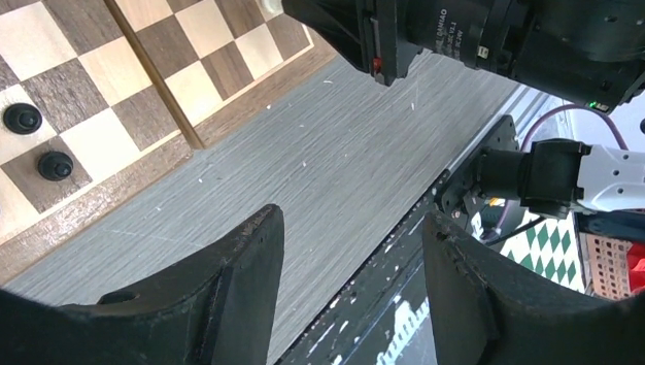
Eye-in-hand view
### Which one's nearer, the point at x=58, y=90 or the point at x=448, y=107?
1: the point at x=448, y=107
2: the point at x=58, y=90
2

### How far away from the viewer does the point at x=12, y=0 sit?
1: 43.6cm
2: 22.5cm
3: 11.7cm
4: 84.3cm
2

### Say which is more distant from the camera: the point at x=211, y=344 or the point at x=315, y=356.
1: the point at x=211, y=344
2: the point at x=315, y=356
2

